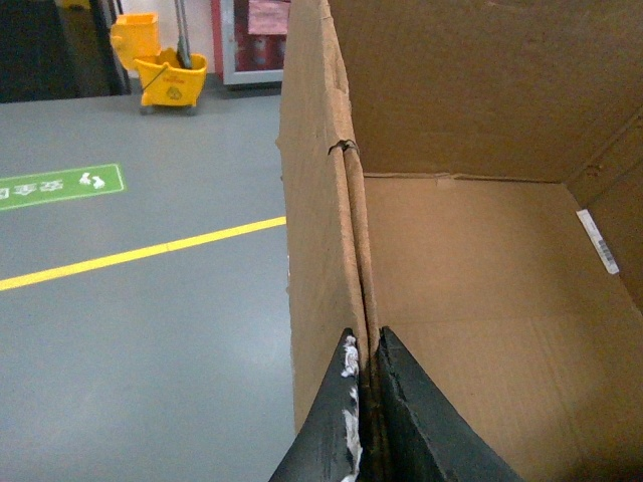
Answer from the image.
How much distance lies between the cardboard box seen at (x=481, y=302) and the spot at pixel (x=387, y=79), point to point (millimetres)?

184

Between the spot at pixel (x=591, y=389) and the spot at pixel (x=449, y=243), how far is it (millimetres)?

151

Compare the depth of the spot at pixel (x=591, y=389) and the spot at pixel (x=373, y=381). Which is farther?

spot at pixel (x=591, y=389)

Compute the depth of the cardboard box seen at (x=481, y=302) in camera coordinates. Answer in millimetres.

322

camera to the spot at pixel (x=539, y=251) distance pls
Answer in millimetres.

362

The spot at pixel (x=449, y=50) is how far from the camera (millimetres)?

267

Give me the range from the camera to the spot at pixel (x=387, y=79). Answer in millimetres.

280

